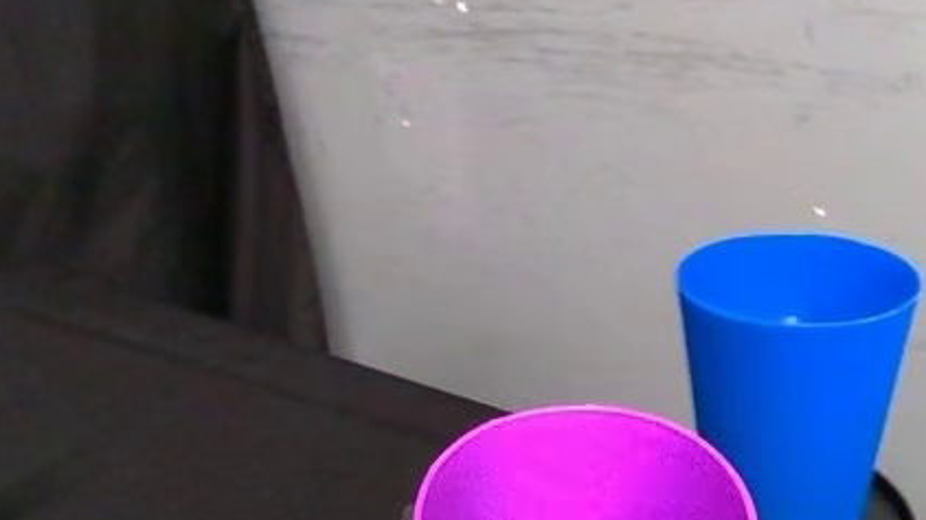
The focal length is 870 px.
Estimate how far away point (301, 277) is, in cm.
93.9
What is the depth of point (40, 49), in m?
0.724
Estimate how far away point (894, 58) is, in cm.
55.6
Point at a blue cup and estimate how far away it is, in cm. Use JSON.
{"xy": [819, 347], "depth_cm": 20.5}
